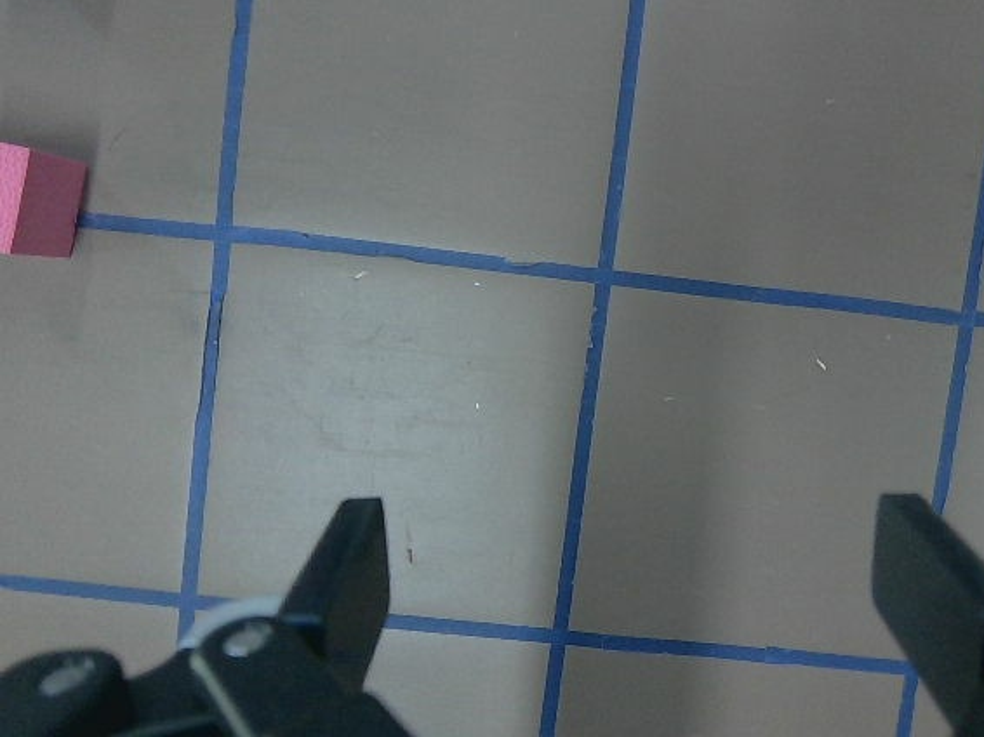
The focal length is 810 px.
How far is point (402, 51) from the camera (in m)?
0.50
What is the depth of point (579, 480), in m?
0.53
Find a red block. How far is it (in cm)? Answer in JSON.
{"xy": [40, 202], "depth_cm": 46.7}
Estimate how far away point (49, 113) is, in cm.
49.8
